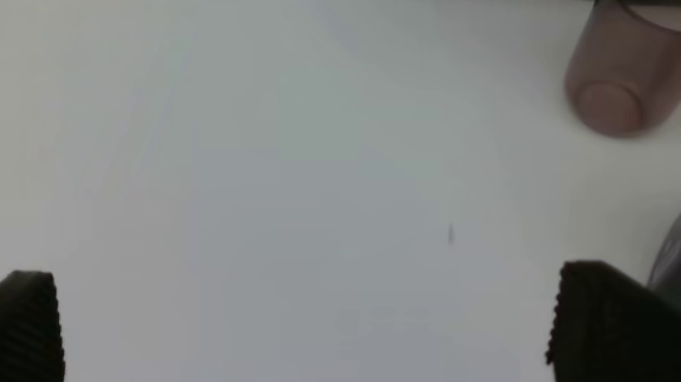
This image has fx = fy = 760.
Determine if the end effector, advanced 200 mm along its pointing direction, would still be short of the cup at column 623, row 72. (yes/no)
yes

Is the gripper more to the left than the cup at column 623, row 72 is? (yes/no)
yes

